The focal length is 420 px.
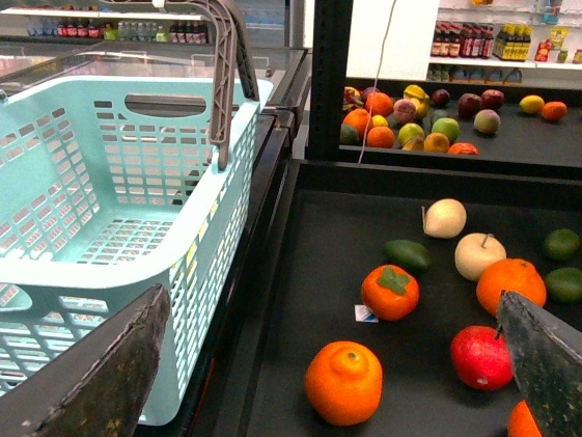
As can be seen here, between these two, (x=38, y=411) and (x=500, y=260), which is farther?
(x=500, y=260)

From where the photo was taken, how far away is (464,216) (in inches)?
31.73

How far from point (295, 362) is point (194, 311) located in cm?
28.0

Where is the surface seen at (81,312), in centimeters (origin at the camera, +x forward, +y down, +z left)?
(22.1, 5.0, 11.2)

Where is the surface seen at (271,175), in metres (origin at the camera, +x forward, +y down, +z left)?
(0.717, -0.074, 0.034)

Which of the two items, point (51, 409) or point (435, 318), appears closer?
point (51, 409)

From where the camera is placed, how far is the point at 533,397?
8.7 centimetres

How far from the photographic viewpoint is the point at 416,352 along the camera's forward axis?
57.4cm

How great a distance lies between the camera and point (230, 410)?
0.384m

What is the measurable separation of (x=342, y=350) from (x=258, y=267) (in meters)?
0.165

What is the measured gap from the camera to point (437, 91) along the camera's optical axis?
1577mm

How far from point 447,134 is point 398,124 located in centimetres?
19.3

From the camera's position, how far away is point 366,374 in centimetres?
46.0

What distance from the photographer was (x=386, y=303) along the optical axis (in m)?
0.606

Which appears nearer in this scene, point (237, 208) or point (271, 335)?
point (237, 208)

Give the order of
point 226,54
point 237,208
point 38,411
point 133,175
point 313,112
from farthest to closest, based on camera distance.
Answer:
1. point 313,112
2. point 133,175
3. point 237,208
4. point 226,54
5. point 38,411

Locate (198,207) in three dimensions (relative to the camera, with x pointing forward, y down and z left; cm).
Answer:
(24.4, -0.7, 5.4)

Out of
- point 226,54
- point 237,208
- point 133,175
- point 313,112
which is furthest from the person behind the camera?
point 313,112

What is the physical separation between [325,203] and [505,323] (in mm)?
818

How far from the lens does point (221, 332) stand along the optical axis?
0.415 m

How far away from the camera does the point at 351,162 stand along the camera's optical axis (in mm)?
1027

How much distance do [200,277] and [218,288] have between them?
99mm

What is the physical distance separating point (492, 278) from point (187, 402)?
1.599ft
